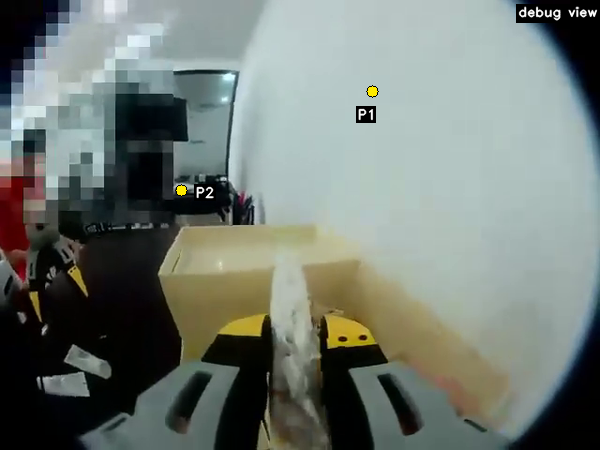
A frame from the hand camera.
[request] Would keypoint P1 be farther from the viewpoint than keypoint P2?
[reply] No.
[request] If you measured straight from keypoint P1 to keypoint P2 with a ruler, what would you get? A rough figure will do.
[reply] Roughly 146 cm in a straight line.
